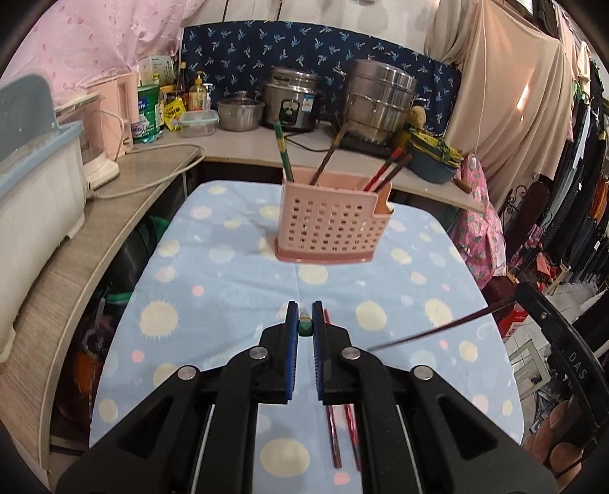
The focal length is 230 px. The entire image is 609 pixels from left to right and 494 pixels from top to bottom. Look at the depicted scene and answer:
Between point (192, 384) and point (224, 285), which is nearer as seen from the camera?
point (192, 384)

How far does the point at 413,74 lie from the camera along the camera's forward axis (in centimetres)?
86.5

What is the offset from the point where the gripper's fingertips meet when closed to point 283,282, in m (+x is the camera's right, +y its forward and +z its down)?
(-0.034, 0.236, 0.022)

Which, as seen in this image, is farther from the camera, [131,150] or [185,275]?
[131,150]

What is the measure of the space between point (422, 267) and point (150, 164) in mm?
681

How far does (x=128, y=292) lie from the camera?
1.569ft

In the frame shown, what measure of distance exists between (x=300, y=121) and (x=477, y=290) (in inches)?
32.72

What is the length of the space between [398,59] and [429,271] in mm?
1079

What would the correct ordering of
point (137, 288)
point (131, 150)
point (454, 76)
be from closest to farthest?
point (137, 288)
point (131, 150)
point (454, 76)

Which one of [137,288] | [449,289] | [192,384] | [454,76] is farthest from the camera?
[454,76]

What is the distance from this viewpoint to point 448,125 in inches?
36.64

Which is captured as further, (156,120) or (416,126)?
(416,126)

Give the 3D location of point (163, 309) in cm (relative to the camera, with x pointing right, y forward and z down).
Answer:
(-20.5, 28.6, 9.2)

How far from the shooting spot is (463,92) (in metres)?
0.780

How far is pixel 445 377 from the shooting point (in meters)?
0.270

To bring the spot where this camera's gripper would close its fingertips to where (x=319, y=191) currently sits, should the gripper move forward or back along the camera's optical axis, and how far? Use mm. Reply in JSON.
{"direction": "forward", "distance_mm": 185}

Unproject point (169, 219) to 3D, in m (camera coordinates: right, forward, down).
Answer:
(-0.463, 0.703, -0.091)

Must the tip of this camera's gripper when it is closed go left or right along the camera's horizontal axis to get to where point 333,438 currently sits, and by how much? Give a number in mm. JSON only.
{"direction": "right", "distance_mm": 33}

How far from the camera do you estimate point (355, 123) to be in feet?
2.544

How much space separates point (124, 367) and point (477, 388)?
1.720ft

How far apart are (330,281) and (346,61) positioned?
1.065 meters

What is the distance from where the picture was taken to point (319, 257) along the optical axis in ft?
1.334

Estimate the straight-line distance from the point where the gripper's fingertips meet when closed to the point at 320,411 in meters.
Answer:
0.191

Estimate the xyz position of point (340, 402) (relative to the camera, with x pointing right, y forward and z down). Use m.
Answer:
(0.012, 0.064, 0.052)

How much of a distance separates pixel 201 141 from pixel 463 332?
0.890 m

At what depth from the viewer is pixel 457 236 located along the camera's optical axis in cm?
89.3

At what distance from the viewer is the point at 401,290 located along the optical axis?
391 mm
